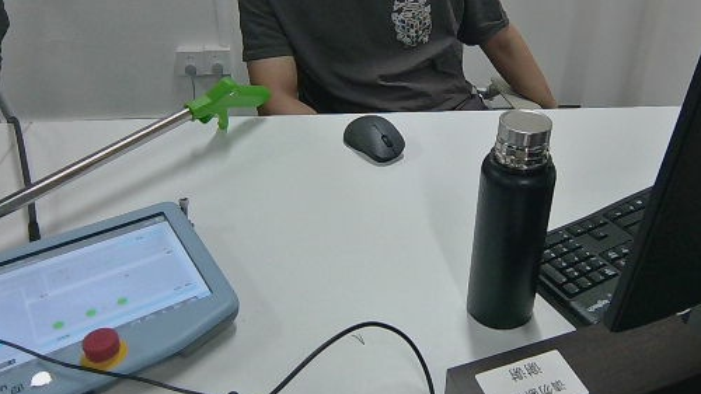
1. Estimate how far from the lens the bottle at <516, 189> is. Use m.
About 0.578 metres from the camera.
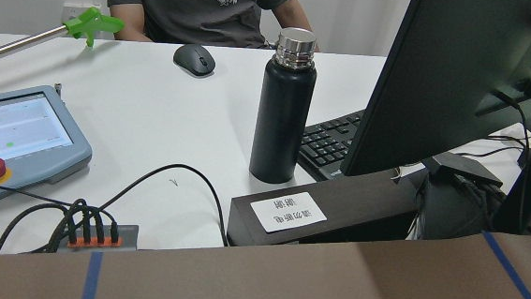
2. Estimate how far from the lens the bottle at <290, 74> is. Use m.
About 0.555 metres from the camera.
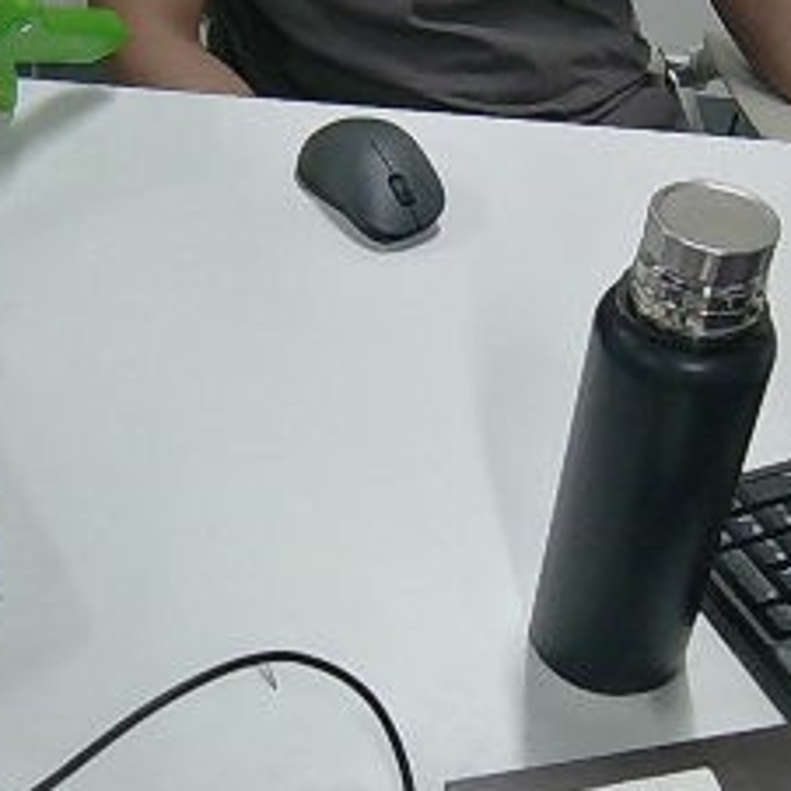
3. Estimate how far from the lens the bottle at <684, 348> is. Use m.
About 0.586 metres from the camera.
